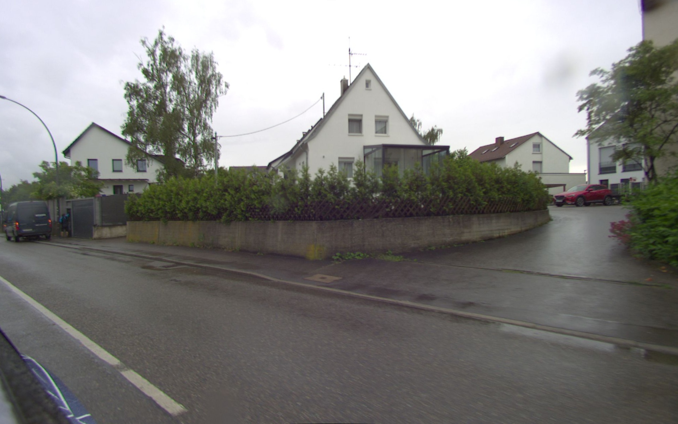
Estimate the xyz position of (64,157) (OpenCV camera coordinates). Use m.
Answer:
(-27.89, -5.33, 36.54)

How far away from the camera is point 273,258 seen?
10.5 m

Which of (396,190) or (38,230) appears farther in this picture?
(38,230)

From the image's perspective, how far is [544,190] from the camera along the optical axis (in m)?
15.8

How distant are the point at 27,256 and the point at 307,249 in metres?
13.4

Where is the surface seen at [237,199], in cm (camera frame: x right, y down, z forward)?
(-332, -39, 1217)

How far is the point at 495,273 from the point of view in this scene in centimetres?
757

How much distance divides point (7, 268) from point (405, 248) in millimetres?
12469

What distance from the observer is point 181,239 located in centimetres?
1460

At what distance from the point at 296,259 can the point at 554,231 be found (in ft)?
32.2

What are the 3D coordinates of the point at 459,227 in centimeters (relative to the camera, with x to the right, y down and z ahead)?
(392, 50, 1100)

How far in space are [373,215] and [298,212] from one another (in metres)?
2.18

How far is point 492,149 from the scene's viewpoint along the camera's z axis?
2067 inches

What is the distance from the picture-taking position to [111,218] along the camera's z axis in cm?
2268

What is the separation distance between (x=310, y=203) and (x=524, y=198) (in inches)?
325

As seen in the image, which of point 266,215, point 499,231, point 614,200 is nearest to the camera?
point 266,215

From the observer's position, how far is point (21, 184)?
38.3m

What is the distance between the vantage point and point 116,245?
1857cm

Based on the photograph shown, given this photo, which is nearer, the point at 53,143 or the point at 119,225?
the point at 119,225

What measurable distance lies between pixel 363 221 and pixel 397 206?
1.13 m

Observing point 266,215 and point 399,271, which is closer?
point 399,271

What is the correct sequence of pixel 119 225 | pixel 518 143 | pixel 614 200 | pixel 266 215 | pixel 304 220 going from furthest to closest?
pixel 518 143
pixel 614 200
pixel 119 225
pixel 266 215
pixel 304 220

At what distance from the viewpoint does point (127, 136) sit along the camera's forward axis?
26731mm
